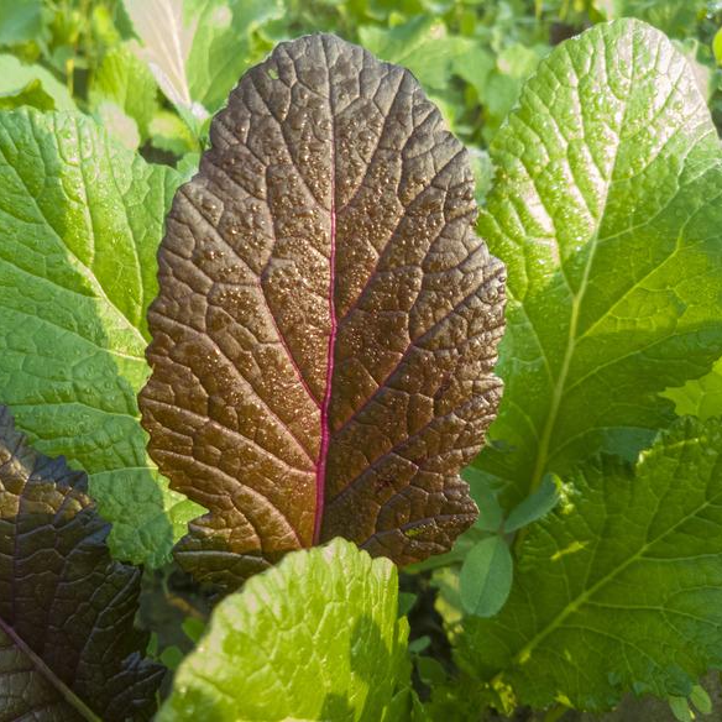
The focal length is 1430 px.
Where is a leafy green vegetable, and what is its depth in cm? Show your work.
Pixel: (322, 320)
Opposite edges: (303, 547), (340, 42)
Span in pixels = √((340 - 303)² + (547 - 42)²) = 506 px
True span ≈ 18.9 cm
Depth = focal length · true span / span in pixels = 1430 · 18.9 / 506 = 53.4 cm
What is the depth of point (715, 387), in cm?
64.7
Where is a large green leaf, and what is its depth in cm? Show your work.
Pixel: (61, 298)
Opposite edges: (9, 113), (139, 561)
Span in pixels = √((139 - 9)² + (561 - 113)²) = 466 px
True span ≈ 20.1 cm
Depth = focal length · true span / span in pixels = 1430 · 20.1 / 466 = 61.7 cm
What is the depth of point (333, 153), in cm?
52.8
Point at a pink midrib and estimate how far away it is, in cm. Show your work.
Pixel: (328, 348)
Opposite edges: (317, 540), (331, 99)
Span in pixels = √((331 - 317)² + (540 - 99)²) = 441 px
True span ≈ 17.5 cm
Depth = focal length · true span / span in pixels = 1430 · 17.5 / 441 = 56.7 cm
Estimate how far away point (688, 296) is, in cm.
62.0
